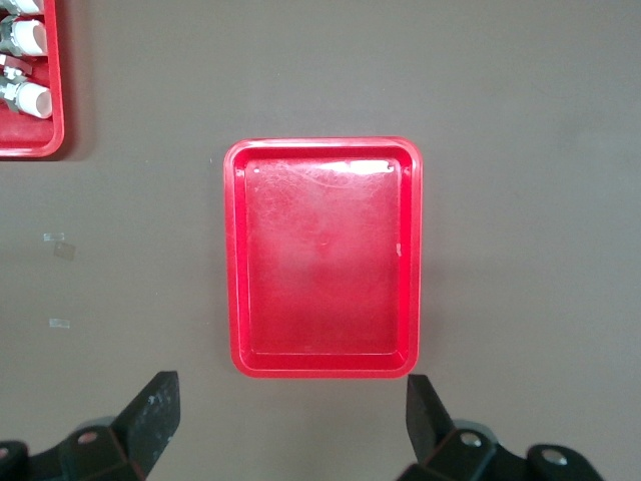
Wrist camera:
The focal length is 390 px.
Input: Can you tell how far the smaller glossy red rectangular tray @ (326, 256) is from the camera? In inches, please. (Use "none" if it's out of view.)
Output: 21.9
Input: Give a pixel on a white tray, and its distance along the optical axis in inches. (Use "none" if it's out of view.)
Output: none
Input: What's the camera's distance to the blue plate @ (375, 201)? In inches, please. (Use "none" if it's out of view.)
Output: none
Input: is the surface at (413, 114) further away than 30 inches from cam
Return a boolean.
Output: False
